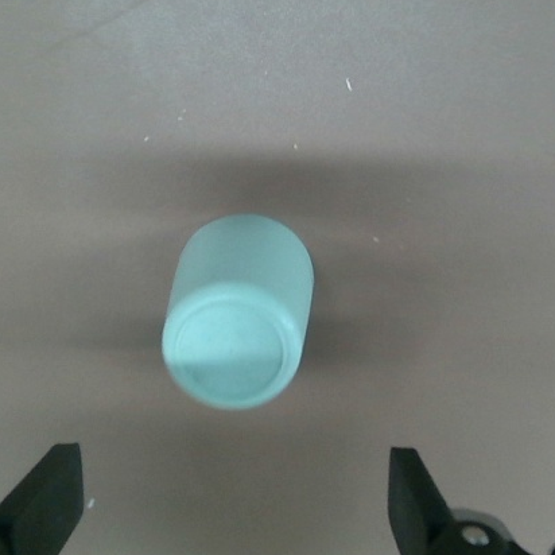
Query: What's the approach-axis offset to the mint-green cup from the fingertips? I need it in cm. A rough figure will do.
Result: 5
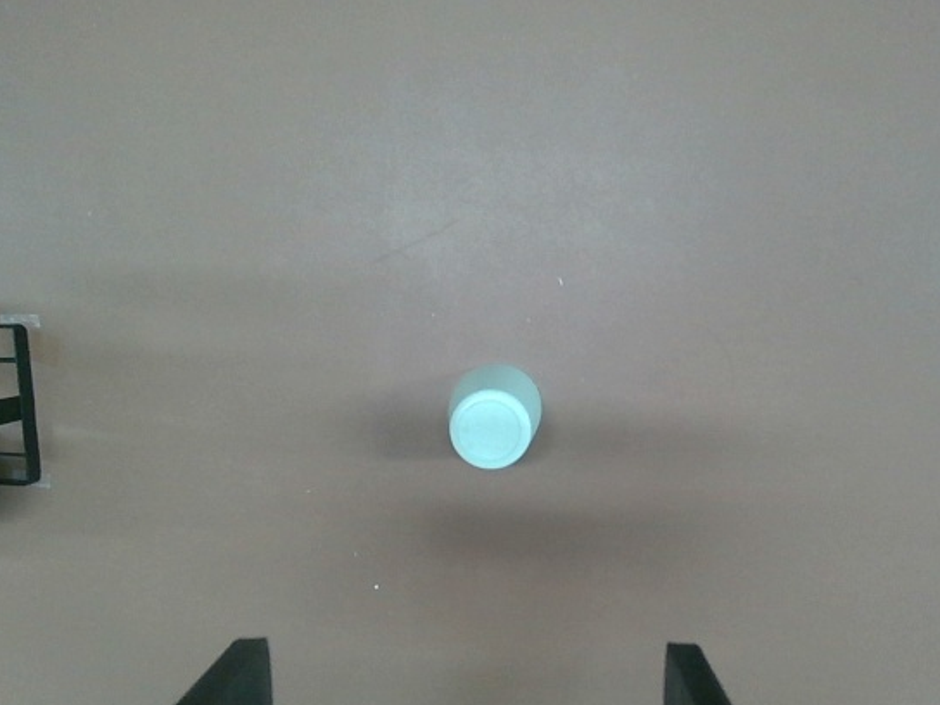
Query: What's the approach-axis offset to the light blue cup from the fingertips? I need it in cm. A rough figure will do.
Result: 30
